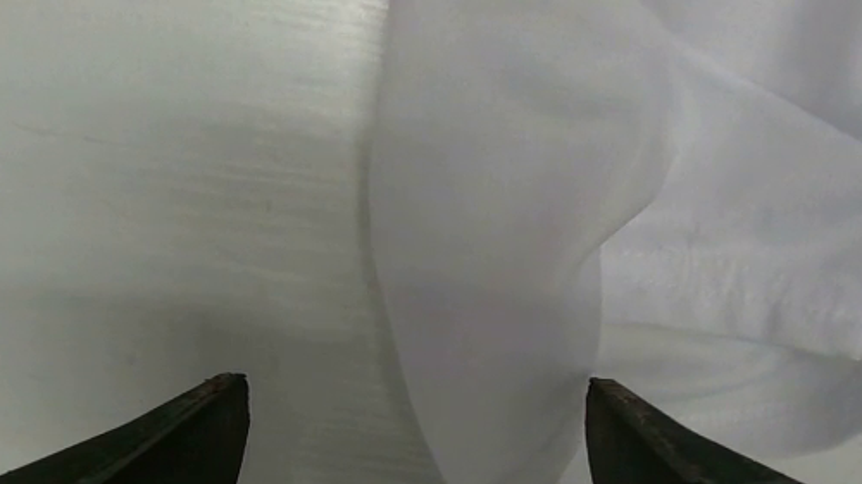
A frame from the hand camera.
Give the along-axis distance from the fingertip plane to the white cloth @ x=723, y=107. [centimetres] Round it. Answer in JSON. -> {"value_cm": 6}
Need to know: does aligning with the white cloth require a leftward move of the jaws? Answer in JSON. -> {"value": false}
